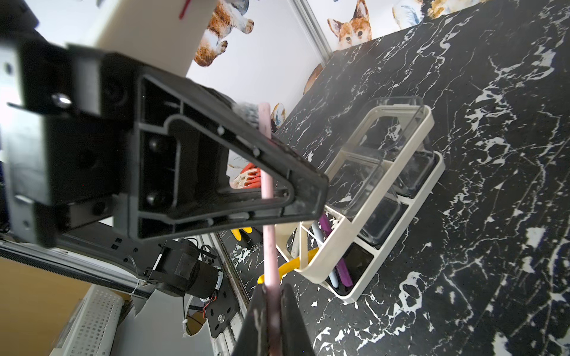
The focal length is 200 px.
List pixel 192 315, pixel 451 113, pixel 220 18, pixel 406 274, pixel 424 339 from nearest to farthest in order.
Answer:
pixel 424 339 → pixel 406 274 → pixel 451 113 → pixel 192 315 → pixel 220 18

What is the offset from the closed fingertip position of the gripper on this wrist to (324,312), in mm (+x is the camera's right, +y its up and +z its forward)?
(66, -119, 178)

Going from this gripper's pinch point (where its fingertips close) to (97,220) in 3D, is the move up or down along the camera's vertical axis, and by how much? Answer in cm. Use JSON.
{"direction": "up", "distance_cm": 3.4}

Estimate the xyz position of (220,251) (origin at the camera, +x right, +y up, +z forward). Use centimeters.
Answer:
(-14.1, -16.9, 50.9)

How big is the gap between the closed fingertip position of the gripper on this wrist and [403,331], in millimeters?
205

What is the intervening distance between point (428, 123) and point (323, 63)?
2.166 feet

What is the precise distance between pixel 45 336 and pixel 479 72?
3.943 feet

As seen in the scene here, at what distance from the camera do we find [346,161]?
0.859 feet

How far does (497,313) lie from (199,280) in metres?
0.417

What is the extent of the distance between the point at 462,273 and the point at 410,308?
6.3 centimetres

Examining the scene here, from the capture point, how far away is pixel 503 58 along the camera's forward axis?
30.1 centimetres

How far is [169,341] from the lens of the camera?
445 mm

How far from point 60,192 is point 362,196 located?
0.217m

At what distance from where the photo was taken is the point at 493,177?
0.761 ft

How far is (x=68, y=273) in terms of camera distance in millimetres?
516

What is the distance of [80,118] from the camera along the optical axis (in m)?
0.070

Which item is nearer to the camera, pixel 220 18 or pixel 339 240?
pixel 339 240

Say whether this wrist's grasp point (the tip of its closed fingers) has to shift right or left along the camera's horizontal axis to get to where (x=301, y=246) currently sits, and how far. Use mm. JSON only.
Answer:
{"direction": "right", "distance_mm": 27}

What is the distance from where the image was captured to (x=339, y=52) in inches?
27.48

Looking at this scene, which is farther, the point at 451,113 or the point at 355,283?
the point at 451,113

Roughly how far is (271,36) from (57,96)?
731 mm

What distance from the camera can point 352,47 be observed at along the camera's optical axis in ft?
2.124

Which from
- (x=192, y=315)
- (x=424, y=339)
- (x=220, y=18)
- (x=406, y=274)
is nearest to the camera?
(x=424, y=339)

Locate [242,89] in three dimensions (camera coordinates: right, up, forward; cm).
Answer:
(-11.2, 27.9, 66.4)

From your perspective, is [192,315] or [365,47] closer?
[192,315]

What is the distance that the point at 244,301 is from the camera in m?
0.376

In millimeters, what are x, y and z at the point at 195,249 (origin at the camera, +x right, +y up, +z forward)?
(-160, -129, 396)
